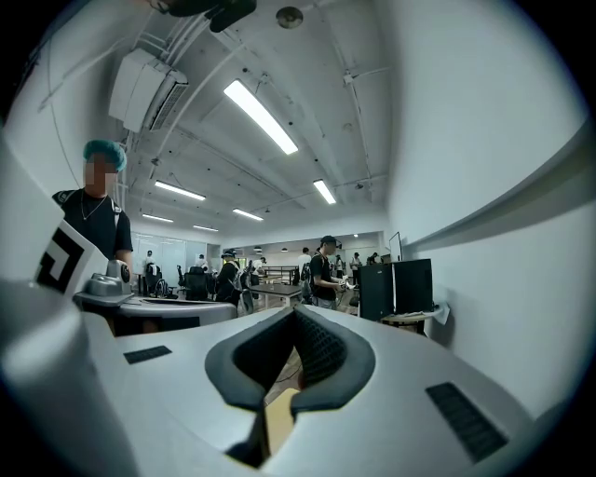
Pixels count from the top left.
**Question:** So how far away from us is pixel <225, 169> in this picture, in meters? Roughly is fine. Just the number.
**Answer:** 3.15

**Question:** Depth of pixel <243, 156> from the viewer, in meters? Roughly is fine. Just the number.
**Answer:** 2.66

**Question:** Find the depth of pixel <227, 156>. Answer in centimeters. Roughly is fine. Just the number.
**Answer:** 257

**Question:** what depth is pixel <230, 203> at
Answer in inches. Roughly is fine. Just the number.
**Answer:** 198

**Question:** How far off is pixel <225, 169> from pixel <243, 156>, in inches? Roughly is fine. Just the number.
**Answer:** 32

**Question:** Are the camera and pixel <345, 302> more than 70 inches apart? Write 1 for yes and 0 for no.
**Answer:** 1

